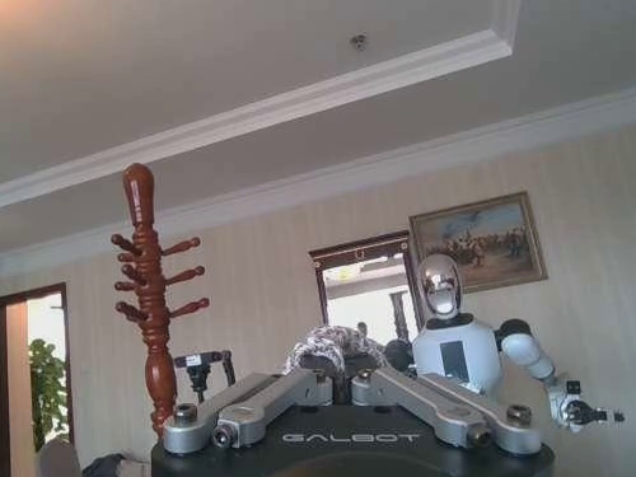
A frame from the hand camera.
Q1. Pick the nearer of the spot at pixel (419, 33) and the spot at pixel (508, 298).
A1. the spot at pixel (419, 33)

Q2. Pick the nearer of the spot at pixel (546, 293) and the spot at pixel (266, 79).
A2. the spot at pixel (266, 79)

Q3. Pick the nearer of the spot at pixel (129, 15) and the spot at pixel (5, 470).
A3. the spot at pixel (129, 15)

